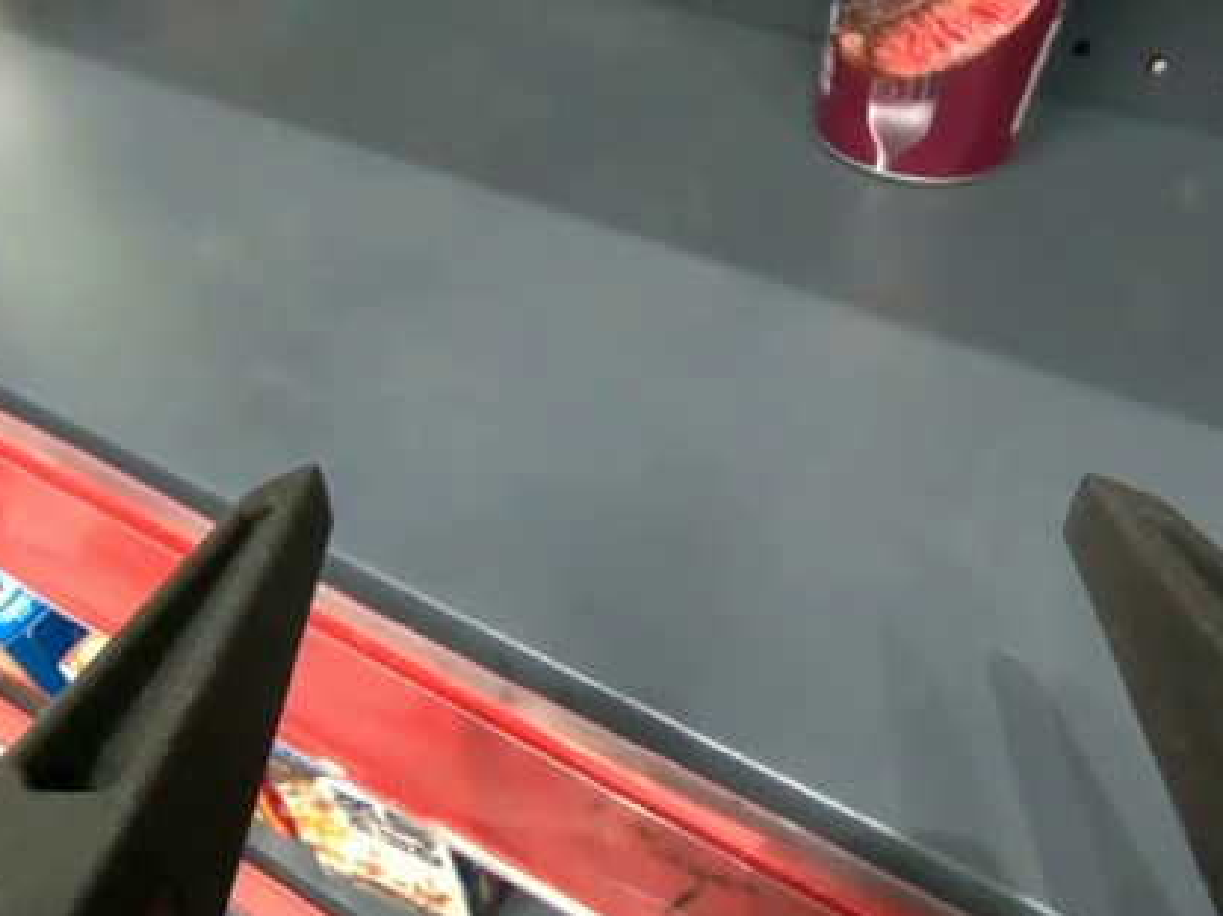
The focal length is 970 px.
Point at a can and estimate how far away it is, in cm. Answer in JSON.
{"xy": [932, 60], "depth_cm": 31.9}
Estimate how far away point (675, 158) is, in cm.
33.4
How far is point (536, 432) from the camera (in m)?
0.254
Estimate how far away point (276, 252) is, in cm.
30.6
